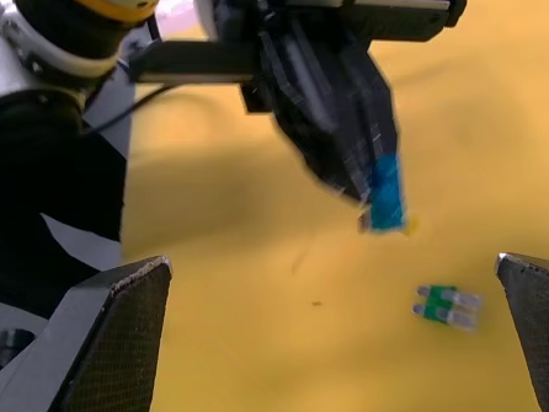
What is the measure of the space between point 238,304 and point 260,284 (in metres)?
0.016

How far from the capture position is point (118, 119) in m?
0.415

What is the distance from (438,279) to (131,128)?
0.276 meters

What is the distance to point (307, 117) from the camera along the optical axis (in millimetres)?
137

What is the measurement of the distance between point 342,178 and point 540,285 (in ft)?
0.191

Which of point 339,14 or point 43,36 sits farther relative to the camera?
point 43,36

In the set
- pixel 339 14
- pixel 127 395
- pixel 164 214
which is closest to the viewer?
pixel 127 395

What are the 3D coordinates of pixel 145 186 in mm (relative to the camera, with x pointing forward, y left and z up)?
(349, 92, 14)

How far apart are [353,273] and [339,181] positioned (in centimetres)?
12.4

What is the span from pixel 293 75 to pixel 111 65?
0.176 meters

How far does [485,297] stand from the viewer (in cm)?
21.6

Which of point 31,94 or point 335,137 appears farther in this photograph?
point 31,94

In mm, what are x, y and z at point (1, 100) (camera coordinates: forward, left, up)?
(261, 144, 56)

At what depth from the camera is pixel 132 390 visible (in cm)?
7.9

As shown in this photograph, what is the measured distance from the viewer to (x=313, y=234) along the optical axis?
0.271m

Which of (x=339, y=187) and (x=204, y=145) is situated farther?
(x=204, y=145)

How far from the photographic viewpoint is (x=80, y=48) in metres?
0.262

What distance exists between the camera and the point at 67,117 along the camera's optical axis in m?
0.288

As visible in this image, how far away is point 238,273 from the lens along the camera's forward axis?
27.4cm

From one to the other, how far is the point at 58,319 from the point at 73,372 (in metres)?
0.011

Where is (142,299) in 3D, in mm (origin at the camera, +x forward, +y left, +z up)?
(86, 24, -17)

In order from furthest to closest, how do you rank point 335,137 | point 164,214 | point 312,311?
point 164,214 → point 312,311 → point 335,137

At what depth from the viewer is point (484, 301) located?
0.215 meters
